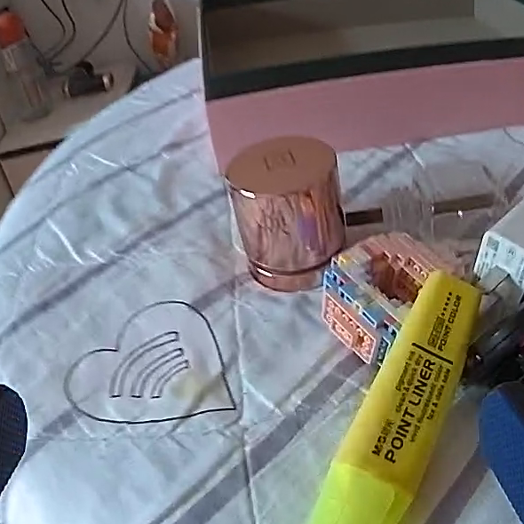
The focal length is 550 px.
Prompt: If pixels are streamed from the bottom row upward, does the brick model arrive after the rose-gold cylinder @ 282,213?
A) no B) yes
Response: A) no

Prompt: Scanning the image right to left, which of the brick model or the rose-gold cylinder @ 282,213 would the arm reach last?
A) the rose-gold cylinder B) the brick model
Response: A) the rose-gold cylinder

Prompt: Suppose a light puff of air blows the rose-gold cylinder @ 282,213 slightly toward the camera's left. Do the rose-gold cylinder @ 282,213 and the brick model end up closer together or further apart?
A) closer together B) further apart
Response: B) further apart

